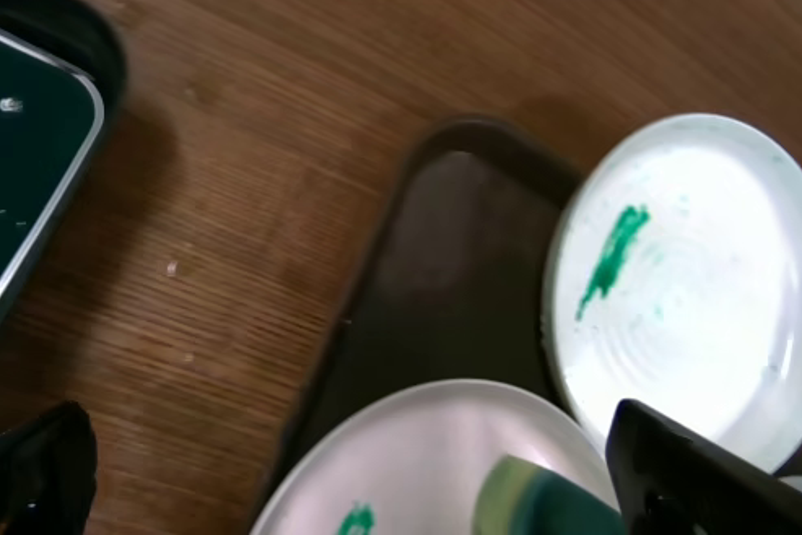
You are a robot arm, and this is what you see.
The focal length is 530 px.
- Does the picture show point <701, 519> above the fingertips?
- no
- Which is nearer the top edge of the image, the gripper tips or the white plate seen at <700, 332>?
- the white plate seen at <700, 332>
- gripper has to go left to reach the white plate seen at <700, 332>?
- no
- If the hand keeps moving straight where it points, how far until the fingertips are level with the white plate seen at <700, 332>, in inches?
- ~6.5 inches
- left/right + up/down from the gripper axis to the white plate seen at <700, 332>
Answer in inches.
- right by 7.5 inches, down by 3.9 inches
